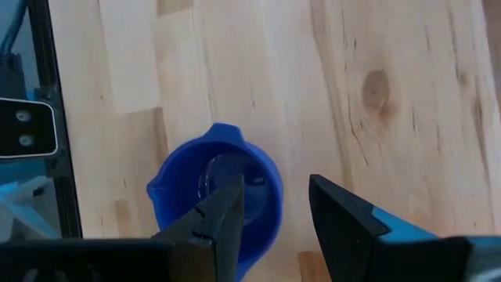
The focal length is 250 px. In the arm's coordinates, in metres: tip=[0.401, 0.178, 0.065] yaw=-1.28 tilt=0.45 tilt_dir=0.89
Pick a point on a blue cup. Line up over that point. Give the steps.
Blue cup: at (214, 157)
Spot straight below the gripper: (296, 168)
Offset right in the picture ≈ -0.055 m
Offset up in the picture ≈ 0.008 m
Picture right, in the arm's axes = (cos(yaw), sin(yaw)) = (cos(-1.28), sin(-1.28)) = (0.287, -0.958)
Picture up, in the arm's axes = (-sin(yaw), cos(yaw)) = (0.958, 0.287)
Move = offset right × picture right + offset up × picture up = -0.055 × (0.287, -0.958) + 0.008 × (0.958, 0.287) = (-0.008, 0.055) m
Goal = tip + move = (0.401, 0.178) + (-0.008, 0.055) = (0.393, 0.233) m
Distance to move = √((-0.008)² + 0.055²) = 0.056 m
Lined up to begin with (within 0.02 m)? 0.056 ≥ 0.02, so no
